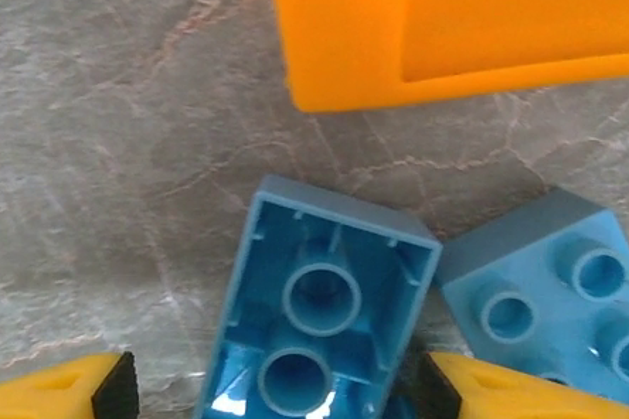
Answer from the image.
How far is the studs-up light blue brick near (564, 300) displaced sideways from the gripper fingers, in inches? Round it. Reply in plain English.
The left/right displacement of the studs-up light blue brick near (564, 300) relative to the tool tip is 2 inches to the right.
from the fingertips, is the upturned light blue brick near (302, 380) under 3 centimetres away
yes
